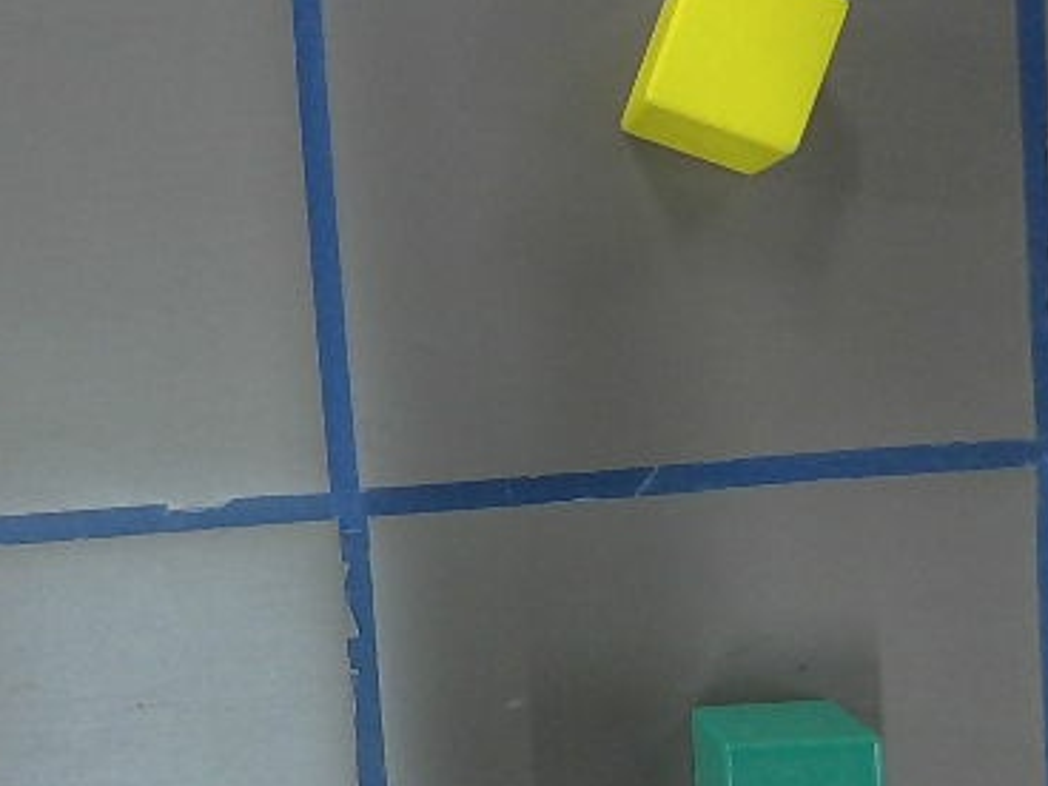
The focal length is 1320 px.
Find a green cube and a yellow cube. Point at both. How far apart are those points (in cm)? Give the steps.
Green cube: at (787, 773), depth ~ 41.1 cm
Yellow cube: at (741, 46), depth ~ 39.6 cm
Gap in the image plane ~ 22.3 cm
Depth gap = 41.1 - 39.6 = 1.5 cm
Total distance = sqrt(gap in the image plane**2 + depth gap**2) = sqrt(22.3**2 + 1.5**2) = 22.4 cm
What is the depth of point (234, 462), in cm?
45.6
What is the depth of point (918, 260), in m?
0.45
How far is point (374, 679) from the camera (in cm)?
46.0
